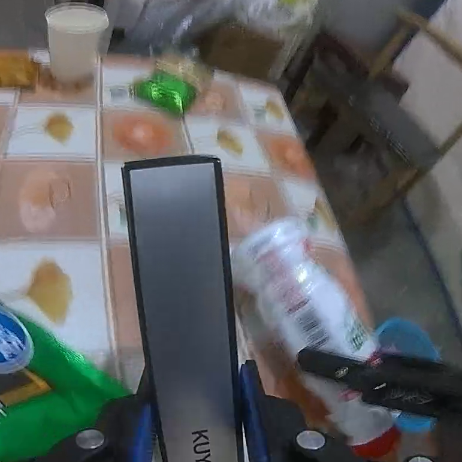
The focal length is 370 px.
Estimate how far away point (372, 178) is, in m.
1.50
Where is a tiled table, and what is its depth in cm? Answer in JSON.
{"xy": [33, 200], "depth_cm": 29.1}
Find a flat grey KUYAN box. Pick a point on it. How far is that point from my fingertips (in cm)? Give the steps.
Where the fingertips would meet: pixel (200, 380), depth ≈ 13.1 cm
Flat grey KUYAN box: pixel (186, 320), depth ≈ 9.3 cm
Forward = object depth − fingertip depth = 9.3 − 13.1 = -3.8 cm
Right of the fingertips ≈ -0.4 cm
Down from the fingertips ≈ -2.6 cm
Distance = √(forward² + right² + down²) = √((-3.8)² + (-0.4)² + (-2.6)²) = 4.6 cm
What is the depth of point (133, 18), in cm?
132.1
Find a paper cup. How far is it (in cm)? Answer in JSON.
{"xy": [76, 41], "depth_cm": 33.8}
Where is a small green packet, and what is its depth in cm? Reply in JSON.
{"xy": [168, 89], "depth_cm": 40.9}
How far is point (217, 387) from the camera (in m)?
0.10
